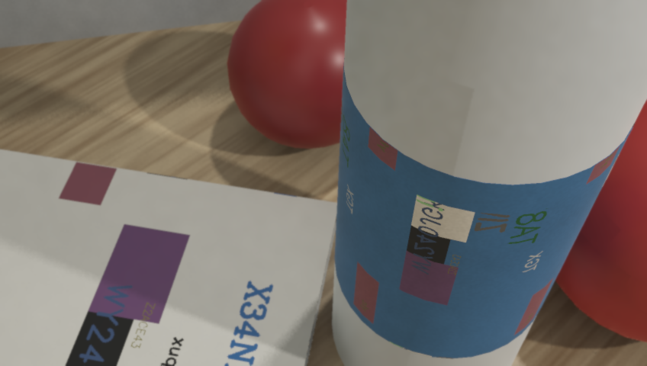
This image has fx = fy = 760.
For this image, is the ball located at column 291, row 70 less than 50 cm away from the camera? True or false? True.
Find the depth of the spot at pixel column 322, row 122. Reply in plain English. In this image, the depth of the spot at pixel column 322, row 122 is roughly 25.7 cm.
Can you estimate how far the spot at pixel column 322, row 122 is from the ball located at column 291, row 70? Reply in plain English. distance from the ball located at column 291, row 70 to the spot at pixel column 322, row 122 is roughly 2.1 cm
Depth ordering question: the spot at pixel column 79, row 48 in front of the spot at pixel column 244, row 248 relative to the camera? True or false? False.
